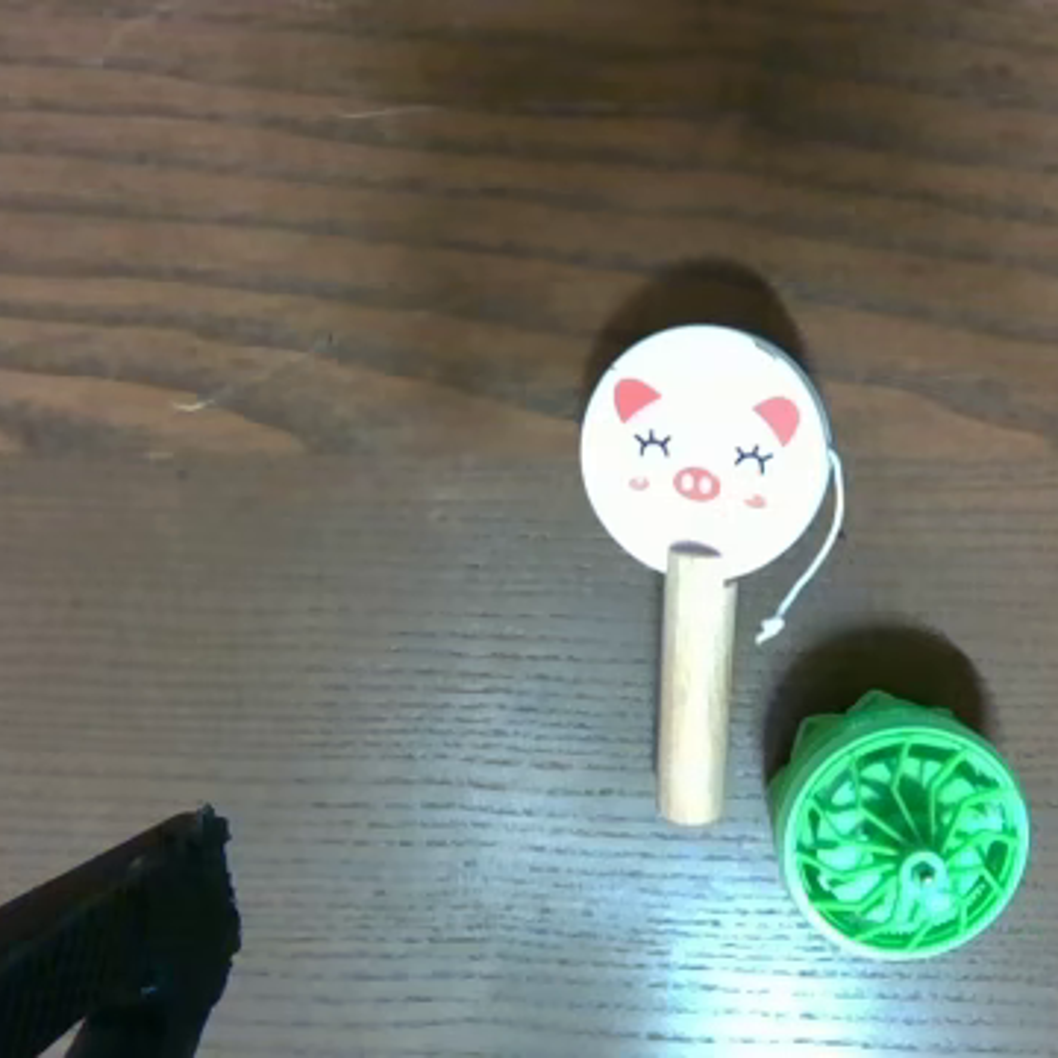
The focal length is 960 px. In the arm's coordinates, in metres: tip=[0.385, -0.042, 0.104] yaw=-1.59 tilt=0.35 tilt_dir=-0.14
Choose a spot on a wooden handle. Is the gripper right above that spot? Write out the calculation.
Wooden handle: at (703, 601)
Spot straight below the gripper: (646, 628)
Error right in the picture ≈ 0.011 m
Error up in the picture ≈ 0.010 m
Picture right, in the arm's axes = (cos(yaw), sin(yaw)) = (cos(-1.59), sin(-1.59)) = (-0.019, -1.000)
Picture up, in the arm's axes = (-sin(yaw), cos(yaw)) = (1.000, -0.019)
Move = error right × picture right + error up × picture up = 0.011 × (-0.019, -1.000) + 0.010 × (1.000, -0.019) = (0.010, -0.011) m
Target = tip + move = (0.385, -0.042) + (0.010, -0.011) = (0.395, -0.053) m
Distance to move = √(0.010² + (-0.011)²) = 0.015 m
Lined up (within 0.02 m)? 0.015 < 0.02, so yes
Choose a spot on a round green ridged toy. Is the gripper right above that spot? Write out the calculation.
Round green ridged toy: at (897, 806)
Spot straight below the gripper: (646, 628)
Error right in the picture ≈ 0.050 m
Error up in the picture ≈ -0.030 m
Picture right, in the arm's axes = (cos(yaw), sin(yaw)) = (cos(-1.59), sin(-1.59)) = (-0.019, -1.000)
Picture up, in the arm's axes = (-sin(yaw), cos(yaw)) = (1.000, -0.019)
Move = error right × picture right + error up × picture up = 0.050 × (-0.019, -1.000) + (-0.030) × (1.000, -0.019) = (-0.031, -0.049) m
Target = tip + move = (0.385, -0.042) + (-0.031, -0.049) = (0.354, -0.091) m
Distance to move = √((-0.031)² + (-0.049)²) = 0.058 m
Lined up (within 0.02 m)? 0.058 ≥ 0.02, so no
